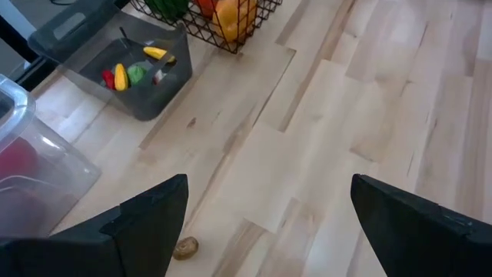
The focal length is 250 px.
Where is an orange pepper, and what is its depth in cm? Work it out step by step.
Location: (233, 19)
Edge pixels: (213, 21), (254, 21)
Apparent size = 254 - 213 = 41 px
True size ≈ 6.8 cm
Depth = focal length · true size / apparent size = 250 · 6.8 / 41 = 41.5 cm
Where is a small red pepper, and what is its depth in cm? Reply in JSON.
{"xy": [108, 76], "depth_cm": 39.1}
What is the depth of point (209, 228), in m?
0.298
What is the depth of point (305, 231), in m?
0.291
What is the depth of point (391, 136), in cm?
34.1
